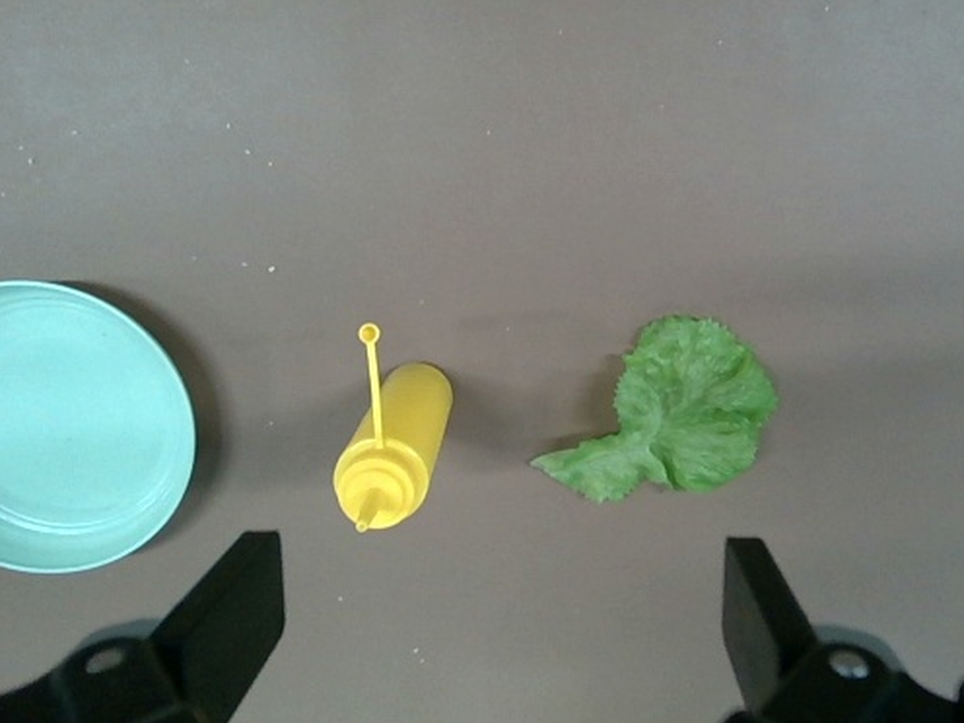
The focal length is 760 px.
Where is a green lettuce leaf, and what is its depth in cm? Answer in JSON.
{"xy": [696, 397], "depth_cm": 51.4}
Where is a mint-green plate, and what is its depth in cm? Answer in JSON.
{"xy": [65, 436], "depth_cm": 50.5}
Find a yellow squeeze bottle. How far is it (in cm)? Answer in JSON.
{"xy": [385, 469], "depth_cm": 36.8}
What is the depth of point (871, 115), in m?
0.498
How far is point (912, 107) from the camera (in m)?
0.498
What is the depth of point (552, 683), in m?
0.558
